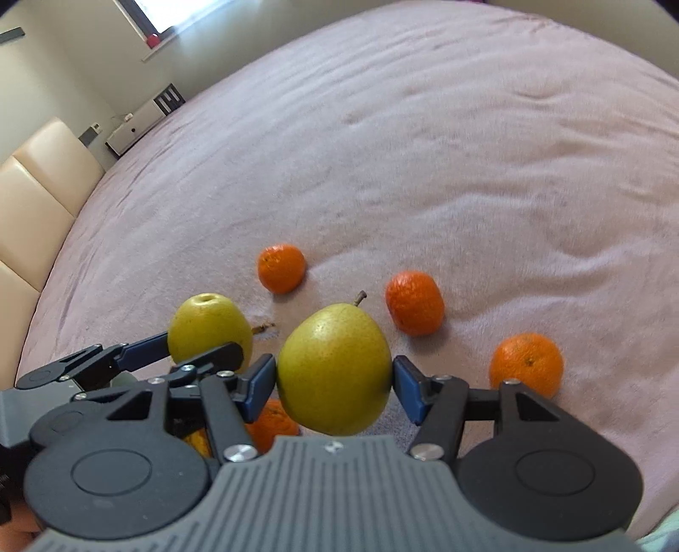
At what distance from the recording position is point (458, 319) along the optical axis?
222 mm

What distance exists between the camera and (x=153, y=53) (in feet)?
4.921

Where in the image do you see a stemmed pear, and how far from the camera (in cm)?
(335, 352), 12.3 cm

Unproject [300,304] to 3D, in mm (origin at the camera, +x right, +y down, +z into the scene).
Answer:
(-31, 16, 292)

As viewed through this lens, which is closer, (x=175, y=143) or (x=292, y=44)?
(x=175, y=143)

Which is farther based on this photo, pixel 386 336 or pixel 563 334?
pixel 386 336

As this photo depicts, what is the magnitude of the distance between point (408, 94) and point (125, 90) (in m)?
2.333

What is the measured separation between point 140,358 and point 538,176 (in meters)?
0.379

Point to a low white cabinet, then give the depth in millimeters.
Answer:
[144,119], 1534 millimeters

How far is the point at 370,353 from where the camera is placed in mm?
127

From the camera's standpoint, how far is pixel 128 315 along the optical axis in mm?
428

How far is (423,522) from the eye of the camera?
3.8 centimetres

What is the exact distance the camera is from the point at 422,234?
27.4 cm

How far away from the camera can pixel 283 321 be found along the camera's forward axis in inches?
11.48

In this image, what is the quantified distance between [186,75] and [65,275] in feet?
5.663

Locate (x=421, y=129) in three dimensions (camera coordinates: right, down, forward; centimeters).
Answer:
(11.0, -19.9, 35.9)

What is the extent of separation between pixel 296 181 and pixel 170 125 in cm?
114.5

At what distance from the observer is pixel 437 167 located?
309 mm

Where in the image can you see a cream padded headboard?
(38, 199)

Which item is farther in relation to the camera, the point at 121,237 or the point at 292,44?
the point at 292,44
